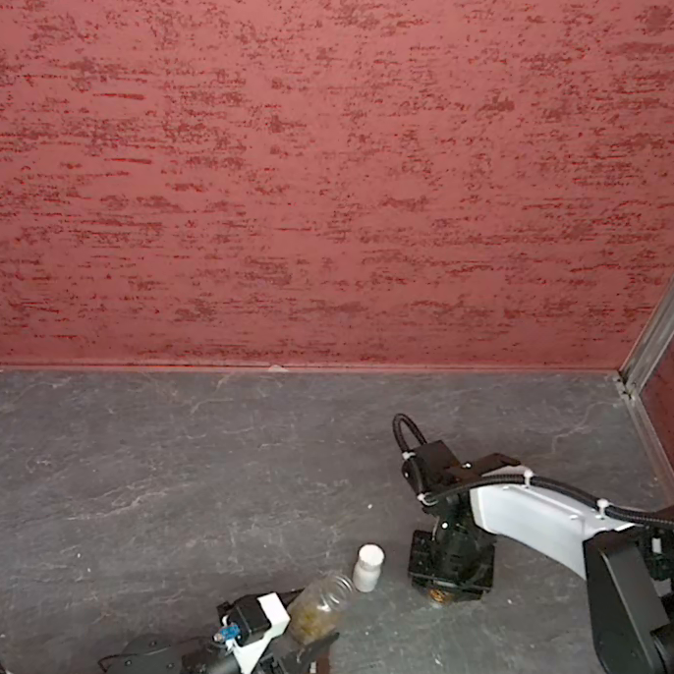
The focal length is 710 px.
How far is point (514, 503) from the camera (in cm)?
66.9
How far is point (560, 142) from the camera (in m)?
0.939
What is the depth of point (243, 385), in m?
1.224
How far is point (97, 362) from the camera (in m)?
1.271
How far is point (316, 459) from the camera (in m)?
1.126
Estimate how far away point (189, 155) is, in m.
0.957
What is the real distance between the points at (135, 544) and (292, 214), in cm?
52.7
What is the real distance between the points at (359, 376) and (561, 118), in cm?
49.3
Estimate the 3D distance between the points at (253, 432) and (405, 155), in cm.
47.1
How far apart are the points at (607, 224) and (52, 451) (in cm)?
90.9
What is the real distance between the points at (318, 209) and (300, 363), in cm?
31.6
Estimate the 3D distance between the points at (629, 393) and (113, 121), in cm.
96.5
